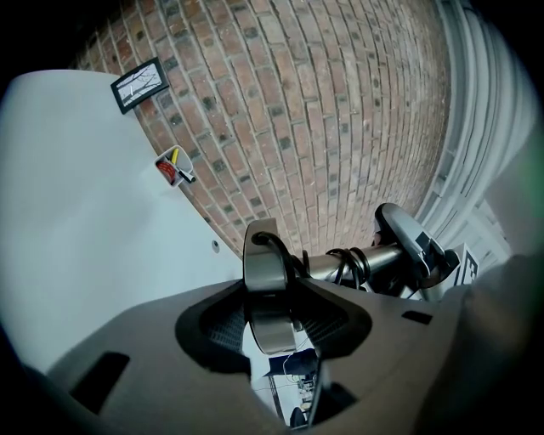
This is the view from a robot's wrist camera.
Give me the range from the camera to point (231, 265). 23.5 inches
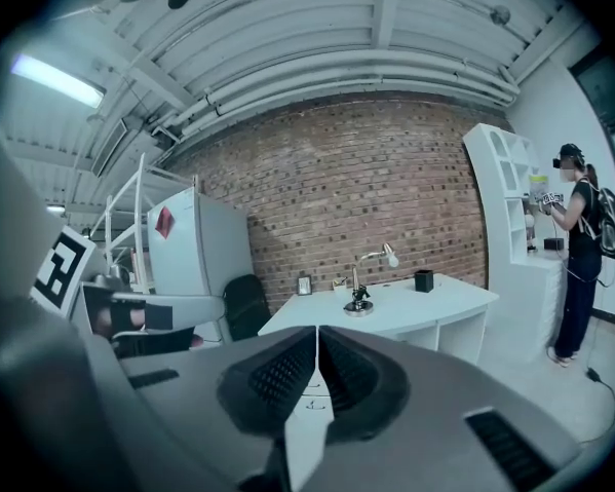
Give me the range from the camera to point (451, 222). 39.3 inches
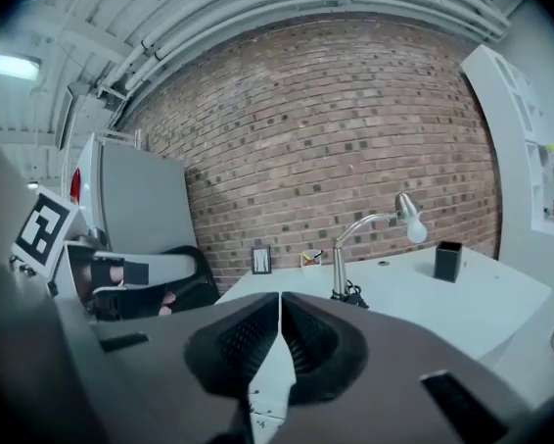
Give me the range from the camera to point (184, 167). 35.3 inches
